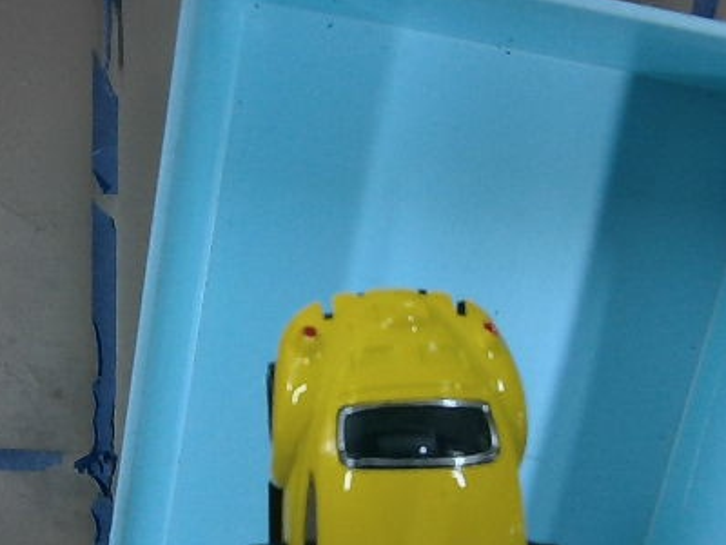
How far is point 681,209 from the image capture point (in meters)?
0.354

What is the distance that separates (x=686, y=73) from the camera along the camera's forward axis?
32.3 cm

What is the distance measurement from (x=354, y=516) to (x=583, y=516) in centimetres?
28.4

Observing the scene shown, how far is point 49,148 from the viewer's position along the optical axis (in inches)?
13.06

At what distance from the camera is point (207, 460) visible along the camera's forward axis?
36.4 cm

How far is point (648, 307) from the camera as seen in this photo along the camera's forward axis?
0.363 m

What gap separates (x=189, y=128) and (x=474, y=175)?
0.132 m

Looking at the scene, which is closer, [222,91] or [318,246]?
[222,91]

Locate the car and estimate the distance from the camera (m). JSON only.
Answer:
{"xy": [400, 489], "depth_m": 0.131}

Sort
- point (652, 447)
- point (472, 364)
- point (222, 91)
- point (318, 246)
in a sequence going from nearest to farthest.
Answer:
point (472, 364), point (222, 91), point (318, 246), point (652, 447)

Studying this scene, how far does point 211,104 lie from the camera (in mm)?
305

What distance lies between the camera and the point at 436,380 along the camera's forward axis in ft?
0.457

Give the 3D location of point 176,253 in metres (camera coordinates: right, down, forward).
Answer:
(-0.061, -0.006, 0.276)

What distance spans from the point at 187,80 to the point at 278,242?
108 mm

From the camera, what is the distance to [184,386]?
0.353 meters

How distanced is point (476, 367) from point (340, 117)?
20.8cm

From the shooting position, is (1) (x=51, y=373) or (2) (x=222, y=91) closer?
(2) (x=222, y=91)

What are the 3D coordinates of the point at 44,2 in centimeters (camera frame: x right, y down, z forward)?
(-12.2, -10.3, 31.9)
